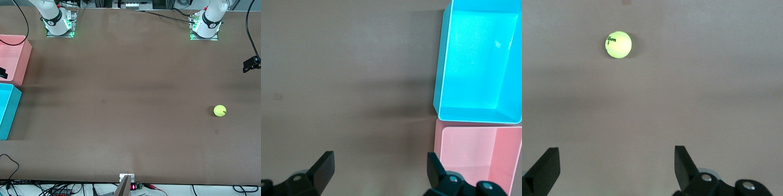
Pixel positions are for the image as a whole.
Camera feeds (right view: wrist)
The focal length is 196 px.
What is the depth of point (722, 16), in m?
0.522
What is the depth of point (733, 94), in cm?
56.7
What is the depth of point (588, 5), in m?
0.519
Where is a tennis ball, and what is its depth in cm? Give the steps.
Pixel: (618, 45)
Endpoints: (618, 31), (618, 58)
Size in the image = 58 - 31 = 27 px
True size ≈ 6.6 cm
Depth = focal length · true size / size in the image = 196 · 6.6 / 27 = 47.9 cm
